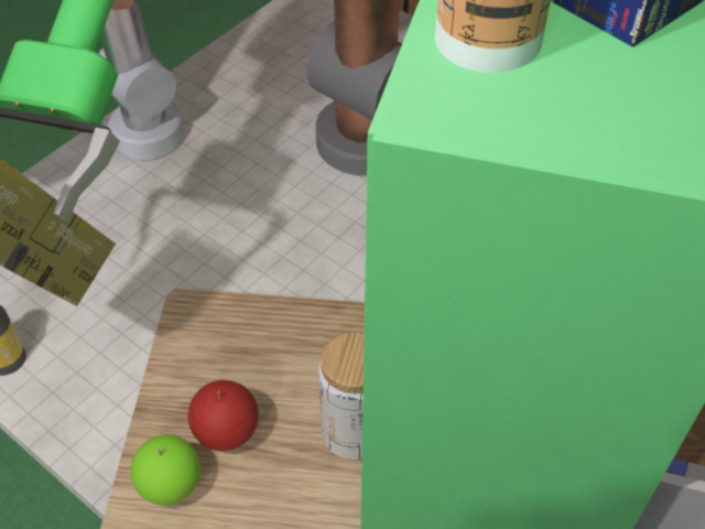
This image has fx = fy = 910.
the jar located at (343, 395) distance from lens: 0.804 meters
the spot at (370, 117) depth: 1.072 meters
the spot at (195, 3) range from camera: 2.589 meters
